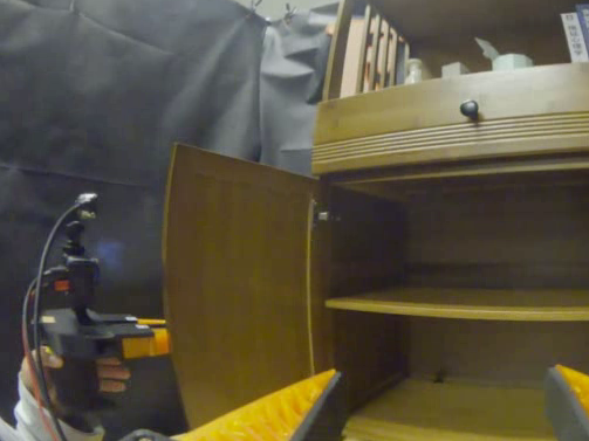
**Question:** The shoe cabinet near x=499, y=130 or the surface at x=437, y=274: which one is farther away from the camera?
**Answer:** the surface at x=437, y=274

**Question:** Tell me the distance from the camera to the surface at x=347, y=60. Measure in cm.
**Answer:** approximately 81.7 centimeters

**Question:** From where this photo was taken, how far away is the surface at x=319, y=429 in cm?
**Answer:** approximately 10.9 centimeters

